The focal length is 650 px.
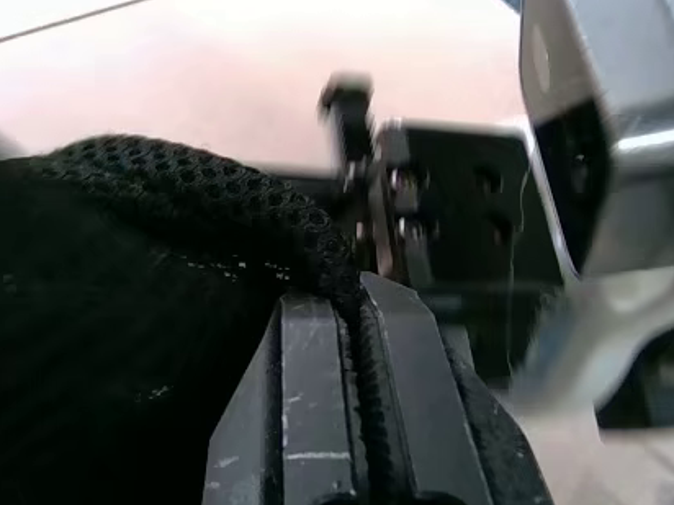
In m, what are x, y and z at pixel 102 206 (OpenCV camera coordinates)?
(-0.034, -0.007, 0.090)

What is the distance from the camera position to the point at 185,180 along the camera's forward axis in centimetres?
9.4

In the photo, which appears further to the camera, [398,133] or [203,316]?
[398,133]

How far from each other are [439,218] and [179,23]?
24.0 cm

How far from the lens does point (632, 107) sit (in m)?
0.083

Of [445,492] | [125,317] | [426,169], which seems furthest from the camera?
[426,169]

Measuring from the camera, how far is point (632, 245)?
10.0 centimetres

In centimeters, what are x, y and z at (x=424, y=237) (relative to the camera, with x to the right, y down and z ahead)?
(1.7, -0.3, 12.9)

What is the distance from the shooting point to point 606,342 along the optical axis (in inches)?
5.13

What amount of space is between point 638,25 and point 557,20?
1.1 centimetres

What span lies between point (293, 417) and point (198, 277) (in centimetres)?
3.2

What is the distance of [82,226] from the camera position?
84mm

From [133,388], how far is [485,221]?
8.0 cm

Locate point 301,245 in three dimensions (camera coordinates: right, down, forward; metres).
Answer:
(-0.005, -0.001, 0.086)

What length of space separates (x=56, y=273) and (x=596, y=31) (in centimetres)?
7.6

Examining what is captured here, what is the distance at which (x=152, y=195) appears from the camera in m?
0.092

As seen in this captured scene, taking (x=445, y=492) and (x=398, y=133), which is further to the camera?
(x=398, y=133)

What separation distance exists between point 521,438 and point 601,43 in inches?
2.02

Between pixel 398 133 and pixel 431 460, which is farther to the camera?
pixel 398 133

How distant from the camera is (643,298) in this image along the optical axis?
12.4 centimetres

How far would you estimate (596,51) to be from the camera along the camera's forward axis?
85 millimetres

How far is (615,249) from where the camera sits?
0.101 m

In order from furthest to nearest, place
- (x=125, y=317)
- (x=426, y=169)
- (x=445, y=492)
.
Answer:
(x=426, y=169), (x=125, y=317), (x=445, y=492)
